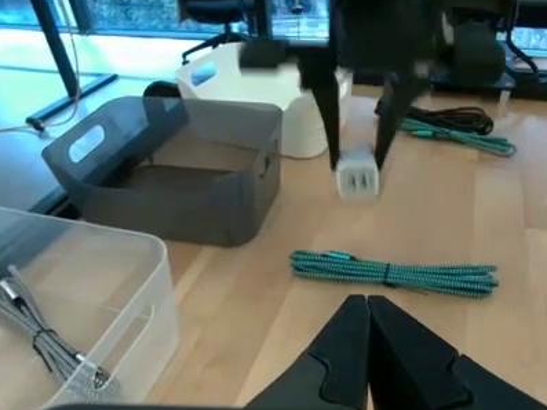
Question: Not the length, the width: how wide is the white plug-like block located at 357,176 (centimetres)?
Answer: 3.2 centimetres

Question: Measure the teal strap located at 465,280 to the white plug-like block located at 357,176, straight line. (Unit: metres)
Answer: 0.119 metres

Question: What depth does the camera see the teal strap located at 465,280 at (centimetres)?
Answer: 35.3 centimetres

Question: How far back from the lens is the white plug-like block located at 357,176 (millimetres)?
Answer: 353 millimetres

